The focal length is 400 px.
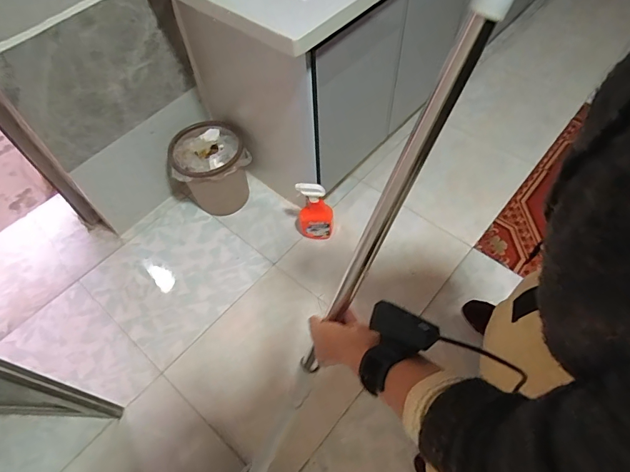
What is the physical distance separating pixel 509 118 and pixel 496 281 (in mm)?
889

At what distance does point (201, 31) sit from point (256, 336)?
39.16 inches

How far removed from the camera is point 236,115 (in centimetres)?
149.3

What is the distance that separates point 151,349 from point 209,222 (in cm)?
48.5

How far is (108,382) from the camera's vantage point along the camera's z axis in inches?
47.18

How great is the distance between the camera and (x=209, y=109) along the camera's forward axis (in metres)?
1.43

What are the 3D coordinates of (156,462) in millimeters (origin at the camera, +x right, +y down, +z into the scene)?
(-438, 625, 1112)

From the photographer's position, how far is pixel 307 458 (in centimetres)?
108.1

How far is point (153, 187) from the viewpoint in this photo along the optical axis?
149.0 centimetres

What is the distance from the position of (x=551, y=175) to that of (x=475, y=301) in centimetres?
63.7

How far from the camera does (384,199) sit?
16.59 inches

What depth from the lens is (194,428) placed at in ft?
3.88

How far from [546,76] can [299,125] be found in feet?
4.11

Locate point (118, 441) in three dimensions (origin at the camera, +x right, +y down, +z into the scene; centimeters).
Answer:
(-54.1, 56.7, 111.0)

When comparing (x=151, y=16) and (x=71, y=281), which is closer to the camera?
(x=151, y=16)

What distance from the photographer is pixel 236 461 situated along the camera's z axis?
115.2 centimetres

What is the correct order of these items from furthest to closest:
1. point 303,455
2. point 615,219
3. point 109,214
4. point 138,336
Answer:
point 109,214 > point 138,336 > point 303,455 > point 615,219

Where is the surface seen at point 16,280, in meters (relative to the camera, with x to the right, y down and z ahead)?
(-1.052, 0.157, 1.420)

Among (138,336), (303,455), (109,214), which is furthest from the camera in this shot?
(109,214)

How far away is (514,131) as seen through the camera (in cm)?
177.4

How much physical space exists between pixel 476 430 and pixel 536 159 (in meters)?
1.62

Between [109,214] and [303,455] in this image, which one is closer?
[303,455]

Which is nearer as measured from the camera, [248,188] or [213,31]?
[213,31]
